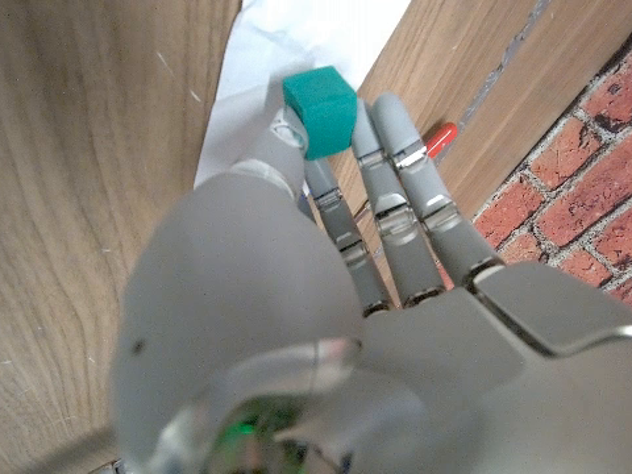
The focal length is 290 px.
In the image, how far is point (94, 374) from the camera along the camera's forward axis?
24.5 centimetres

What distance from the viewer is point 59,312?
18.4 cm

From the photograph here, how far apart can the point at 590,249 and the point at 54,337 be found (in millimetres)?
610

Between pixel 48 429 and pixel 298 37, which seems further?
pixel 48 429

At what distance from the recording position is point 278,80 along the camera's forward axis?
0.497 ft

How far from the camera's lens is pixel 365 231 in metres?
0.327

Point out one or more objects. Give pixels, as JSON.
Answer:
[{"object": "small teal cube-shaped block", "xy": [320, 111]}]

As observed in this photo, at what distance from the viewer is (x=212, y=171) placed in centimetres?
16.9

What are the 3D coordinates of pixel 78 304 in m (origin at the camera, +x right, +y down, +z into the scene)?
(-0.138, 0.037, 0.187)

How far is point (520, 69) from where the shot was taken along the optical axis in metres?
0.266

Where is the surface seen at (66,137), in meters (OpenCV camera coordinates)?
(-0.097, -0.036, 0.126)

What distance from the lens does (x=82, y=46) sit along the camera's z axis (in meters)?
0.110

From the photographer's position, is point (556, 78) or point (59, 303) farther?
point (556, 78)

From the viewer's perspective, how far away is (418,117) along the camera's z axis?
0.236 m

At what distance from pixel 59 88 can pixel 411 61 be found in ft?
0.591

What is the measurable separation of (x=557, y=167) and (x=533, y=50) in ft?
0.804

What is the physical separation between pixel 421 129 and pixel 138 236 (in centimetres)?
22.2

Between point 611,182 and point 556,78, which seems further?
point 611,182
